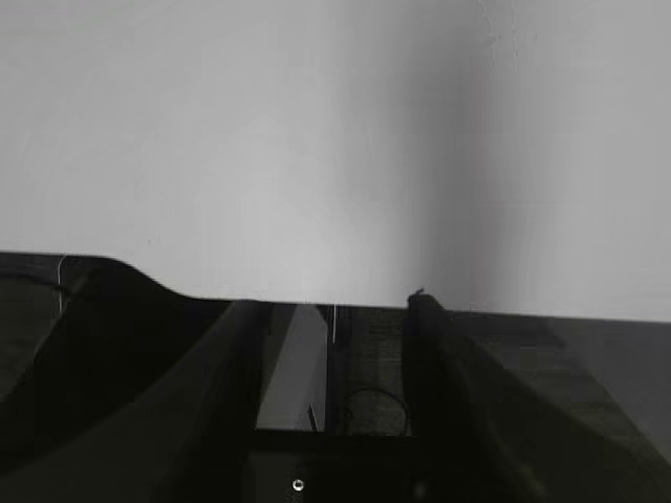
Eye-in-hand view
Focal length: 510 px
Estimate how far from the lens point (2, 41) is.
225 mm.
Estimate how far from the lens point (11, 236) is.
252 mm.
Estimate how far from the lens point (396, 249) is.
236 mm.
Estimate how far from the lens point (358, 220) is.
234 mm.
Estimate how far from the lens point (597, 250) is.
229 mm.
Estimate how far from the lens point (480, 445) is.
68 mm.
